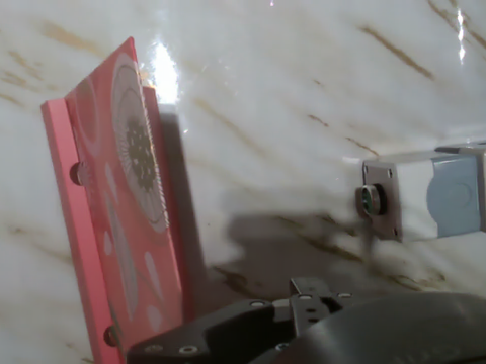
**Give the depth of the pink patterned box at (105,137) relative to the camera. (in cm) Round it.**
Depth: 32 cm.

